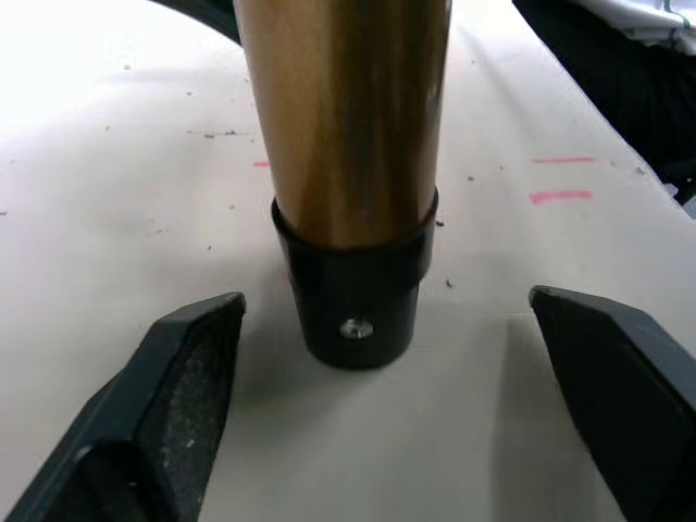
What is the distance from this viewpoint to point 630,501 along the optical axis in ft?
0.224

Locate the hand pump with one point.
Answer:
[350,163]

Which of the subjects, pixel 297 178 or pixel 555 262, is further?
pixel 555 262

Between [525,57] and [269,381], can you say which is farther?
[525,57]

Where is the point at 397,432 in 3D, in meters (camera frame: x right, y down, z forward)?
(0.010, 0.036, 0.090)

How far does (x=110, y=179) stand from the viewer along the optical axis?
0.509ft

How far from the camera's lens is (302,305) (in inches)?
3.63

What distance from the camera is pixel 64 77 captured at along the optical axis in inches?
8.33

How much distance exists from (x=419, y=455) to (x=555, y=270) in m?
0.068

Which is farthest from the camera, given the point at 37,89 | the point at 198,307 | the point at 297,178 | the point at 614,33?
the point at 614,33

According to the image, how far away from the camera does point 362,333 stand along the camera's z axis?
91mm

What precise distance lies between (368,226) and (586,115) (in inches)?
6.13

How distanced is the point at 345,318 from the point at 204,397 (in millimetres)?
30

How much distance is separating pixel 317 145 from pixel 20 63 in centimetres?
24.7

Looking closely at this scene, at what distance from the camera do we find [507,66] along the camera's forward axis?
0.213 m

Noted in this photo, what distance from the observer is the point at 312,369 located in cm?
10.2

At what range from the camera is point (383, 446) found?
0.088m

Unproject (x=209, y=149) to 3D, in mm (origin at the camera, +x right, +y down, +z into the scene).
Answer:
(-55, -44, 168)
